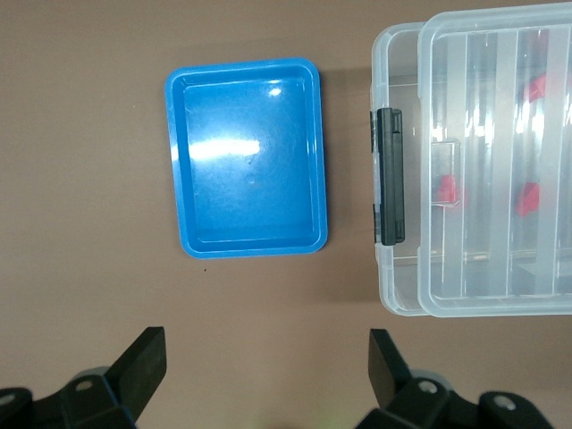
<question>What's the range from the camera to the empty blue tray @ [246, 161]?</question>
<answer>623 mm</answer>
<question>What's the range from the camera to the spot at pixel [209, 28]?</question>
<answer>595 mm</answer>
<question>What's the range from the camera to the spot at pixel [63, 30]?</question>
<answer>603 mm</answer>
